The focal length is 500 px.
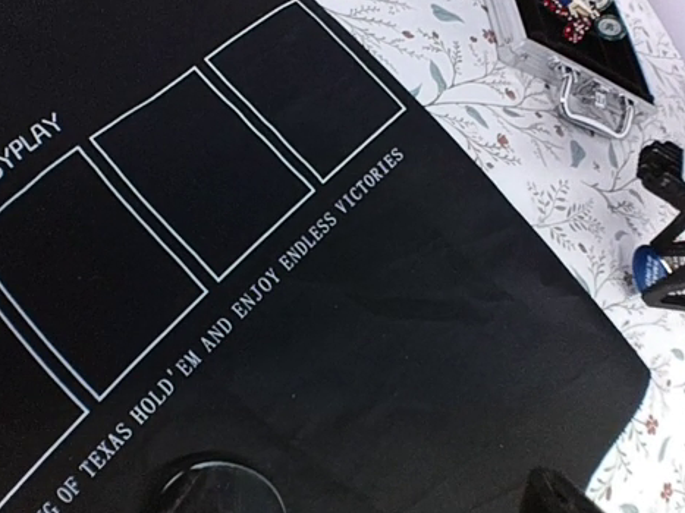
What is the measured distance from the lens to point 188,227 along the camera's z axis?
0.741ft

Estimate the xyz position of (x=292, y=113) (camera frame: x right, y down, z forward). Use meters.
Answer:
(-0.027, -0.077, 0.262)

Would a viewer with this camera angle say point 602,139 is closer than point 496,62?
No

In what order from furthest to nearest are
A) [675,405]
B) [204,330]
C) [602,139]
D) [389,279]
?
[602,139] > [675,405] > [389,279] > [204,330]

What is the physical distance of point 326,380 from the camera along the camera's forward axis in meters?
0.23

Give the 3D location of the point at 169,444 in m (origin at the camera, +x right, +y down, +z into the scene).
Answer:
(-0.074, 0.080, 0.195)

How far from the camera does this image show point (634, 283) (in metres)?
0.37

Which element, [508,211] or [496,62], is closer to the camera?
[508,211]

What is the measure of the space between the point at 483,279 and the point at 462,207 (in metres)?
0.04

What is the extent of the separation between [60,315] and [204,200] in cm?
8.7

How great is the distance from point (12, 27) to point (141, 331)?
7.06 inches

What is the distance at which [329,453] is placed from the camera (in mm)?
223

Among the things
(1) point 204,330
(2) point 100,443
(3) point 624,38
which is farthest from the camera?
(3) point 624,38

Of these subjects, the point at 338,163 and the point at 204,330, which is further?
the point at 338,163

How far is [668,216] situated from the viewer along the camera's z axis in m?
0.43

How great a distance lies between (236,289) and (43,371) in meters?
0.10

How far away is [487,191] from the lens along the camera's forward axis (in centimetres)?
29.8

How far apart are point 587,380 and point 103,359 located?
0.930ft

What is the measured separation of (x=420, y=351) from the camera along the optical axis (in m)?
0.26

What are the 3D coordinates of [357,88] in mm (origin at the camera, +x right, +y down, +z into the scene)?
(8, -96, 275)

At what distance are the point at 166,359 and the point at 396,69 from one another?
0.773 ft

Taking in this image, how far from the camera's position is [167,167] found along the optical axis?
0.23 metres

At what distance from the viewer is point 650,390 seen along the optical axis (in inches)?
13.40
